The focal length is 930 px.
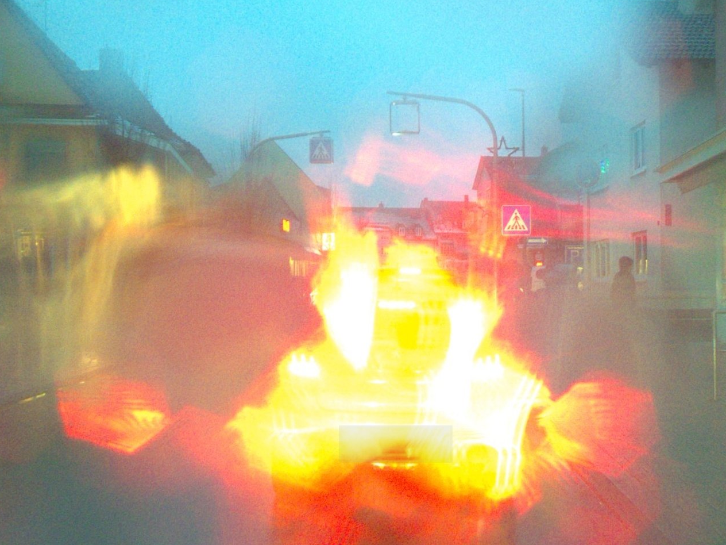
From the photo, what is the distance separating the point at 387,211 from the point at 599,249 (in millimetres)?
24919

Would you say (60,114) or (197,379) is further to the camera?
(60,114)

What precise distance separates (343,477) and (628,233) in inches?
847

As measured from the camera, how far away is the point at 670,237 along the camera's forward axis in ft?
74.8

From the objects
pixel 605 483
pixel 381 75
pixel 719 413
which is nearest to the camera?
pixel 381 75

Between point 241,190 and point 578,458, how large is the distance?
24.3 meters

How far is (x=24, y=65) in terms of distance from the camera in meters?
36.7

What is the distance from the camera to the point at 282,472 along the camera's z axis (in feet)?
19.5

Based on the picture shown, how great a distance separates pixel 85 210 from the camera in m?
36.8

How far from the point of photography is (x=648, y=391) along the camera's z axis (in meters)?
11.3

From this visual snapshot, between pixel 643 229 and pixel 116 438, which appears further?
pixel 643 229

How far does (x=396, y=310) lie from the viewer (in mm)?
6298

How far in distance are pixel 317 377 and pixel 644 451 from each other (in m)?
3.23

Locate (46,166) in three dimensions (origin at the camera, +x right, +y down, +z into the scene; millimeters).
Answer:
(-12240, -3922, 36721)

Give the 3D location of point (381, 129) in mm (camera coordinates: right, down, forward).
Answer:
(122, -875, 5963)

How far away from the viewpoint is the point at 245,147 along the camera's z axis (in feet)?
116

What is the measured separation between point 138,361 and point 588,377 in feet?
28.5

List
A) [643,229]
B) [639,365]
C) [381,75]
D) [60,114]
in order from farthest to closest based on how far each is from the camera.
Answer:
[60,114] → [643,229] → [639,365] → [381,75]

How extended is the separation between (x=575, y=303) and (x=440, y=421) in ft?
98.0

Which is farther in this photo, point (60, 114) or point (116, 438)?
point (60, 114)

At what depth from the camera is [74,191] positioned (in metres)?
36.7

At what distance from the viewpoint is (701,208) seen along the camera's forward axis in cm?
2276

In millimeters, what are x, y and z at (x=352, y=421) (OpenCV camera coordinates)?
(-63, 900, 5914)
